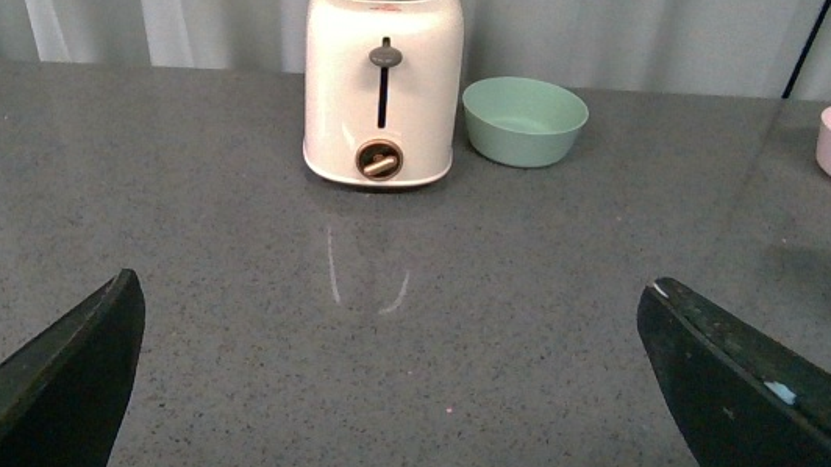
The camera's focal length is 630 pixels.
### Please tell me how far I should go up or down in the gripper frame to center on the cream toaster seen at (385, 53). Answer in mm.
down: 89 mm

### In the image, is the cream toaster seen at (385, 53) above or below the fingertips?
above

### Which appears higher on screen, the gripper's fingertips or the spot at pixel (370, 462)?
the gripper's fingertips

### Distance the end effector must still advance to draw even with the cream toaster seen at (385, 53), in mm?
around 362 mm

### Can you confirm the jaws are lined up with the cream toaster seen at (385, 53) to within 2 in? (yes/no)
no

